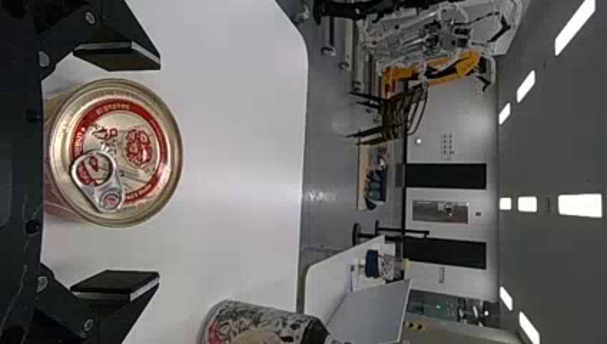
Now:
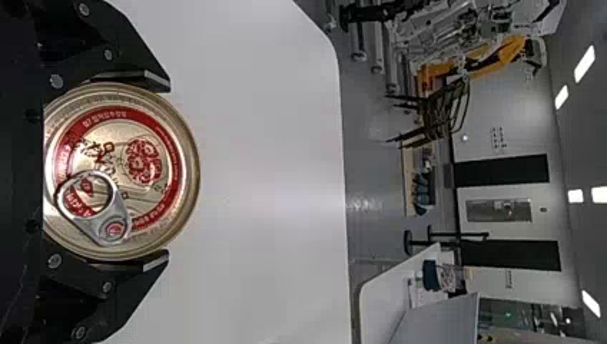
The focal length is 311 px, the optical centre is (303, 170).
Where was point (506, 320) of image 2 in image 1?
[436, 311]
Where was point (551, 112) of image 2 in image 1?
[495, 125]
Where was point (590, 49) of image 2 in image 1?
[532, 73]
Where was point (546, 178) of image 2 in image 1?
[483, 185]
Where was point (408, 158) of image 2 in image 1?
[365, 154]
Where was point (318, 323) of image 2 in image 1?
[269, 288]
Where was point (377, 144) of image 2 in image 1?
[337, 138]
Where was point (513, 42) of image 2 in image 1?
[469, 57]
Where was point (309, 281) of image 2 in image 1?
[264, 251]
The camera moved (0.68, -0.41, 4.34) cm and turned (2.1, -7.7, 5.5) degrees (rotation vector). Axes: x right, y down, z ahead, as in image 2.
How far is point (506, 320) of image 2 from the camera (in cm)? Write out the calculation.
Same point in image 1: (436, 311)
Lens distortion: small
With the camera's turn undone = (436, 311) rotated by (-2.1, 7.7, -5.5) degrees = (507, 319)
Disparity in x = 507 - 506 = 1 px, too small to triangulate
Depth: about 854.4 cm
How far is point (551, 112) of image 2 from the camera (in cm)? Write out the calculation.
Same point in image 1: (495, 125)
Lens distortion: small
With the camera's turn undone = (495, 125) rotated by (-2.1, 7.7, -5.5) degrees = (551, 111)
Disparity in y = 111 - 112 = -1 px, too small to triangulate
Depth: about 800.5 cm
